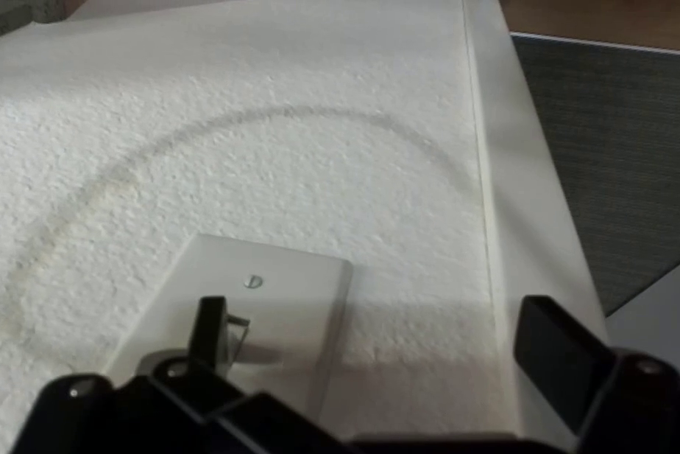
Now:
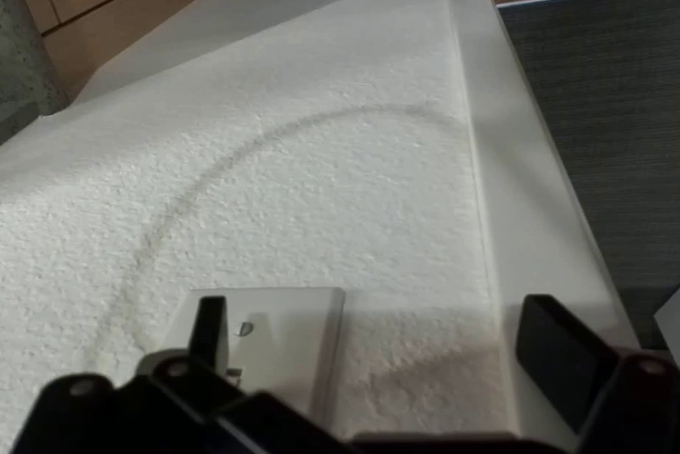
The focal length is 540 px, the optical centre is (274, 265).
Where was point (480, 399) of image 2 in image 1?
[478, 389]
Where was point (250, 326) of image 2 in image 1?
[259, 280]
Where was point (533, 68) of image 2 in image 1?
hidden
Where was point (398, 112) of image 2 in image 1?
[410, 107]
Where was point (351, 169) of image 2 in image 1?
[362, 150]
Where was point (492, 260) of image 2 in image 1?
[498, 264]
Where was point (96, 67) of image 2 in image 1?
out of view
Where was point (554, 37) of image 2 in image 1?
[535, 75]
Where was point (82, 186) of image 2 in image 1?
[78, 105]
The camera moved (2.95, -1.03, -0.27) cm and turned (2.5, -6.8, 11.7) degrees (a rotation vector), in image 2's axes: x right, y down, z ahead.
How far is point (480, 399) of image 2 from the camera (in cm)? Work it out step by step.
Match in image 1: (478, 389)
Lens distortion: small
Corrected for the turn = (478, 389) rotated by (-2.5, 6.8, -11.7) degrees = (583, 368)
Shift in x = 583 - 480 = 103 px
Pixels from centre = 583 - 274 = 309 px
Depth = (focal length * move right - pixels from centre * move ahead) / shift = (540 * 2.95 - 309 * (-0.27)) / 103 = (1593 - (-83.43)) / 103 = 1676.43 / 103 = 16.3 cm
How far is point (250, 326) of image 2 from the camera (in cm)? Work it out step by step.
Match in image 1: (259, 280)
Lens distortion: small
Corrected for the turn = (259, 280) rotated by (-2.5, 6.8, -11.7) degrees = (329, 300)
Shift in x = 329 - 250 = 79 px
Pixels from centre = 329 - 274 = 55 px
Depth = (focal length * move right - pixels from centre * move ahead) / shift = (540 * 2.95 - 55 * (-0.27)) / 79 = (1593 - (-14.85)) / 79 = 1607.85 / 79 = 20.4 cm
